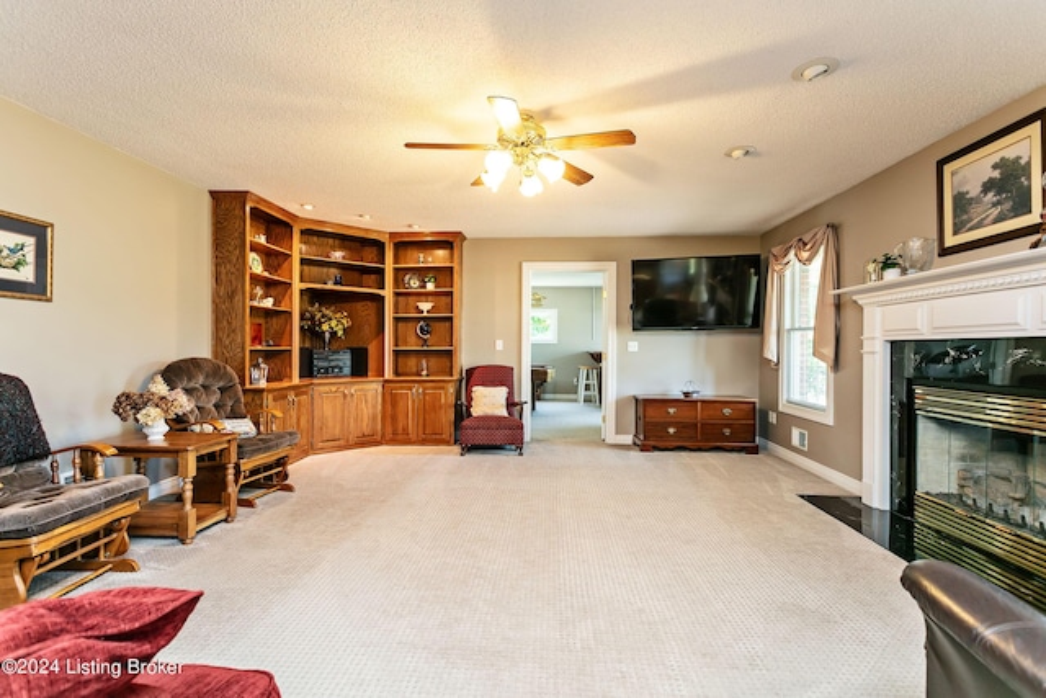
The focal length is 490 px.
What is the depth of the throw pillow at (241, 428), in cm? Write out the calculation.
Endpoints: (224, 429), (256, 427)
Physical span ~ 25.2 cm
Span in the image = sqrt((256 - 224)**2 + (429 - 427)**2) = 32 px
Depth = focal length * physical span / span in the image = 490 * 25.2 / 32 = 385.9 cm
